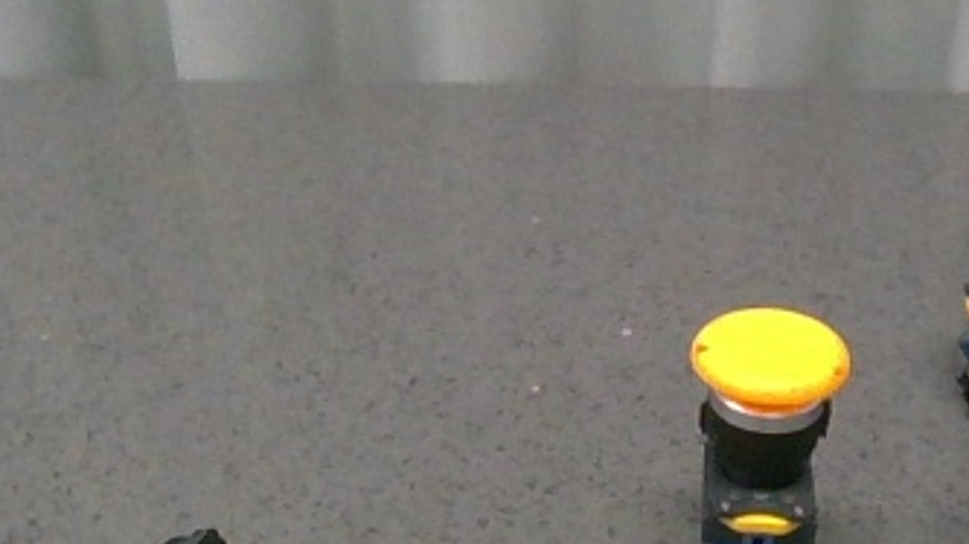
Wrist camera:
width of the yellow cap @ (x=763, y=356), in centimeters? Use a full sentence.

A gripper closing on the yellow cap @ (x=763, y=356) needs an opening of about 3.8 centimeters.

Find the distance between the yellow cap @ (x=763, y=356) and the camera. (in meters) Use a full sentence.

The z-distance from the camera to the yellow cap @ (x=763, y=356) is 0.279 meters.

